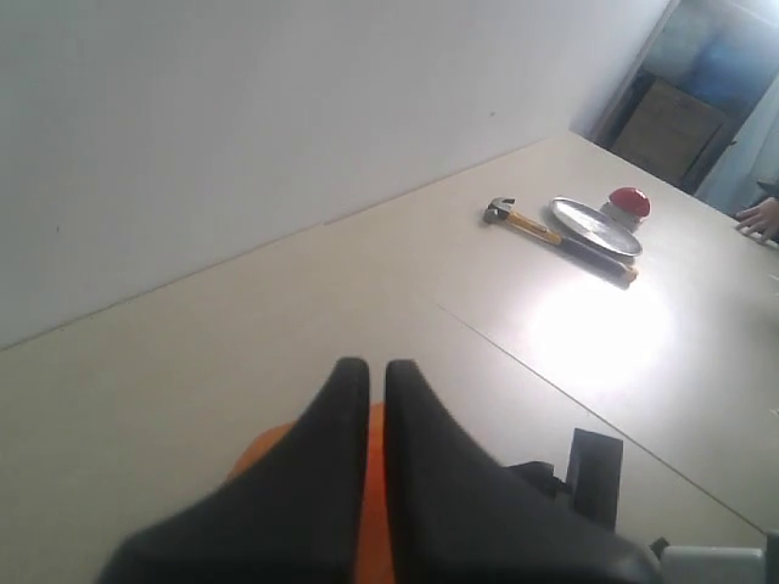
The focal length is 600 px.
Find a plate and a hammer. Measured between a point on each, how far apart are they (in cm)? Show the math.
Plate: pixel (579, 218), depth ≈ 109.1 cm
Hammer: pixel (499, 212), depth ≈ 96.3 cm
Difference across the image ≈ 16.9 cm
Depth difference = 109.1 − 96.3 = 12.8 cm
Total distance = √(difference across the image² + depth difference²) = √(16.9² + 12.8²) = 21.2 cm
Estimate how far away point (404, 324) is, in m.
0.657
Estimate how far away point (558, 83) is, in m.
1.289
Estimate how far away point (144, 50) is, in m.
0.403
